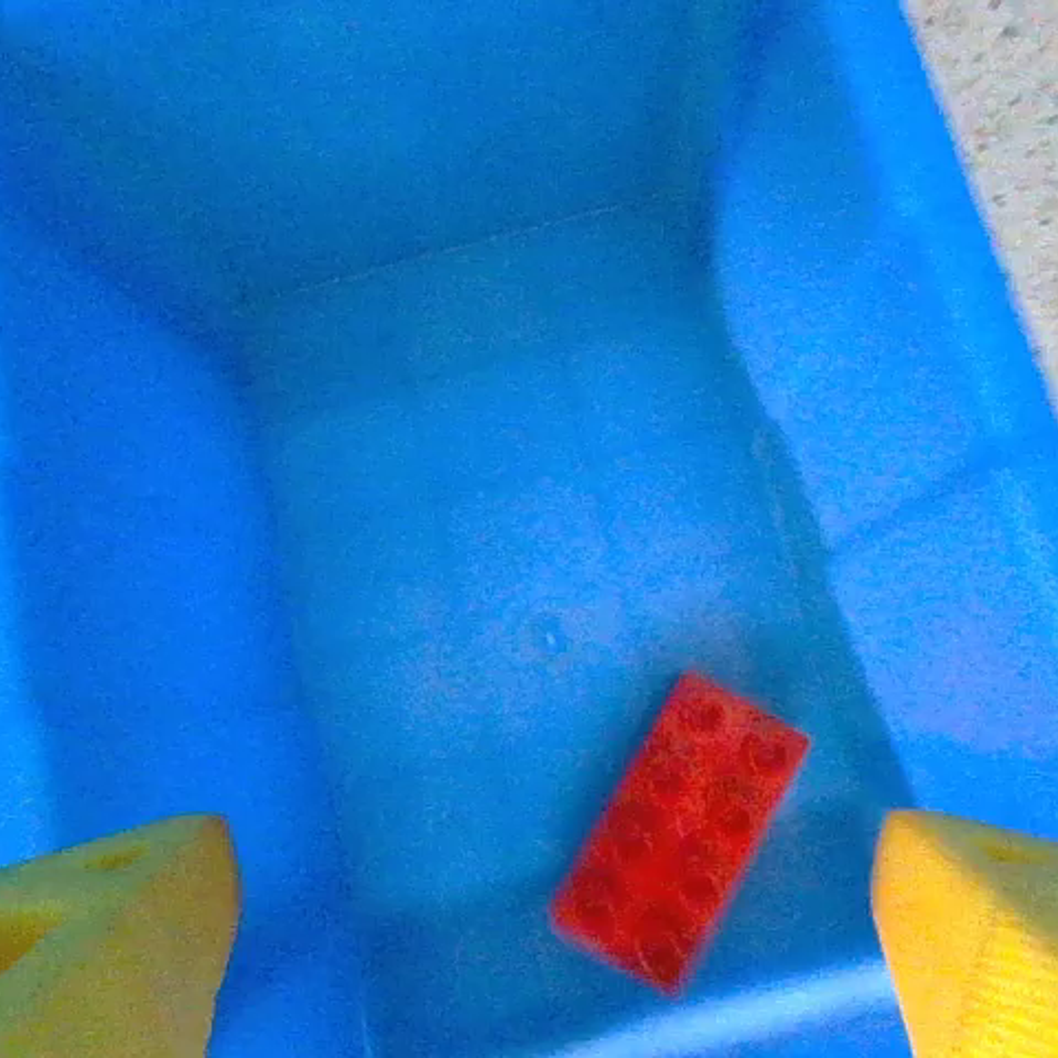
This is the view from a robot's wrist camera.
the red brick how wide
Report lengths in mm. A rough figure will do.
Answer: 32 mm.
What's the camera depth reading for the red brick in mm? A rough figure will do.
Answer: 188 mm.
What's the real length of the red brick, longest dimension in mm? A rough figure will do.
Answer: 63 mm.
